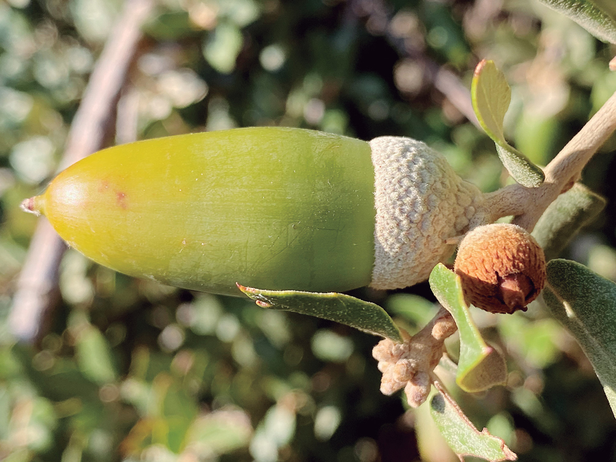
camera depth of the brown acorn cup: 5.2 cm
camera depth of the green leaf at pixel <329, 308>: 5.2 cm
